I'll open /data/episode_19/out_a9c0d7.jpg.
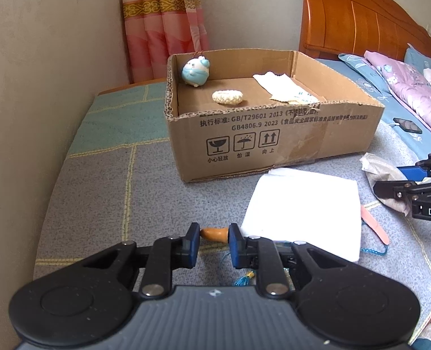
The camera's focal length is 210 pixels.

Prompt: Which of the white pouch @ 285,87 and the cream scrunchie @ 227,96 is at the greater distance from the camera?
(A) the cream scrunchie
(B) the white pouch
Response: (B)

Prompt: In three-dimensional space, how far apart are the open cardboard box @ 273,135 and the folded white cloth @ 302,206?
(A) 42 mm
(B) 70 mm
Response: (B)

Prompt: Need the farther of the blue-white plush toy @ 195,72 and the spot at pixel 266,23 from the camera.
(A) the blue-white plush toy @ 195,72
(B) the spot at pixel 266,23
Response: (B)

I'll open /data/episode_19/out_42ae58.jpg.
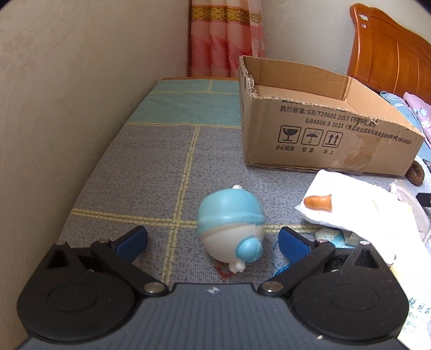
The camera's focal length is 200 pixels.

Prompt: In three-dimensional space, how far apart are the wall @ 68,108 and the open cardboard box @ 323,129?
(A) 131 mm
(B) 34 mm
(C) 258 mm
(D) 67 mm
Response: (C)

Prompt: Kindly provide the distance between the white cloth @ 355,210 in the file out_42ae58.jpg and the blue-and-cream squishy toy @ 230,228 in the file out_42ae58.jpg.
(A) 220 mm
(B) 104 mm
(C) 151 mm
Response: (B)

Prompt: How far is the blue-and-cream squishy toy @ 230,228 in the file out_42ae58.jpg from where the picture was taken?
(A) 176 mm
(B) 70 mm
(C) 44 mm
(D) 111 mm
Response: (D)

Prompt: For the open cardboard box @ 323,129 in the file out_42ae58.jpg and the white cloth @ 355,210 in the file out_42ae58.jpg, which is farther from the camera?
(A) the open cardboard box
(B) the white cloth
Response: (A)

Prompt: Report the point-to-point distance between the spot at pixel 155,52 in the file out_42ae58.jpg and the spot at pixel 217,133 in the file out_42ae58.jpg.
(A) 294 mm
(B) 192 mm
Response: (A)

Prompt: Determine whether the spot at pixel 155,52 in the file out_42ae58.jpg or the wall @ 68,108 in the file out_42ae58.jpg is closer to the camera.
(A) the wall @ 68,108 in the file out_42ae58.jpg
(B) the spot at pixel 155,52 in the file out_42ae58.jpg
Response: (A)

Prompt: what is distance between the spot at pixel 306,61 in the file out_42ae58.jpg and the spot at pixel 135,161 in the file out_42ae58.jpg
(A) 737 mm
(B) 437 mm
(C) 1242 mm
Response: (C)

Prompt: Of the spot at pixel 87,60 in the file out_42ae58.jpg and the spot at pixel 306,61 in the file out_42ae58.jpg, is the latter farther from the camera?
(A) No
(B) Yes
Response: (B)

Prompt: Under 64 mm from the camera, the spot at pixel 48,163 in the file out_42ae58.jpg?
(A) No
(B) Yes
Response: (A)

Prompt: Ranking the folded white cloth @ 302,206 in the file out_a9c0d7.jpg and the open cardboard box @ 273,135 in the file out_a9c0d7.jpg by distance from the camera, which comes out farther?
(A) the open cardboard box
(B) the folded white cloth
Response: (A)

